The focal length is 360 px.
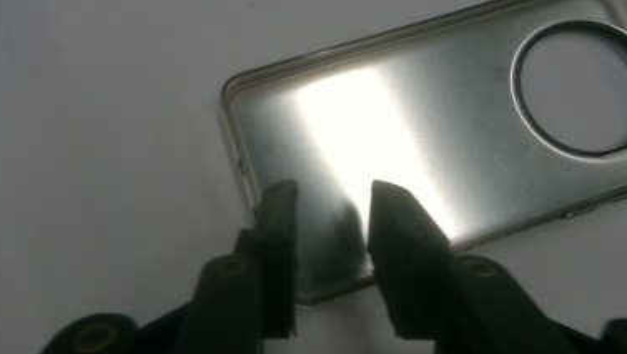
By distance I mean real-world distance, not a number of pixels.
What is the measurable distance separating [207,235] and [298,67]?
68mm

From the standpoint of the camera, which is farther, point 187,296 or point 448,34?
point 448,34

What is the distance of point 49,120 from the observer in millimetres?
122

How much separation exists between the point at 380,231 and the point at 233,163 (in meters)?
0.059

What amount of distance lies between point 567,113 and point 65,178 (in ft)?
0.592

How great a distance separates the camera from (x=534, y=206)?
0.129 meters

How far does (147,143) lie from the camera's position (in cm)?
12.3

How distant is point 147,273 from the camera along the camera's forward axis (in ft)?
0.378

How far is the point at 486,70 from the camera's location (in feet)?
0.452

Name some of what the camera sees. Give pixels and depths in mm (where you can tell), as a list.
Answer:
- clear case (446, 135)
- white table (72, 110): 123 mm

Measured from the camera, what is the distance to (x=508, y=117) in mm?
135

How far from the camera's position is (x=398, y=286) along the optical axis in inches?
3.02

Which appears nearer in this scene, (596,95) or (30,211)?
(30,211)

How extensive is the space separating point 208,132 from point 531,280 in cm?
12.1

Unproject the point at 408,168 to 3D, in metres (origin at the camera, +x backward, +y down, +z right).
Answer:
(-0.128, -0.003, 0.033)

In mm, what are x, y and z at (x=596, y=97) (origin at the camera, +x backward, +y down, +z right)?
(-139, -30, 105)

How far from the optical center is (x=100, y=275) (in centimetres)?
11.4
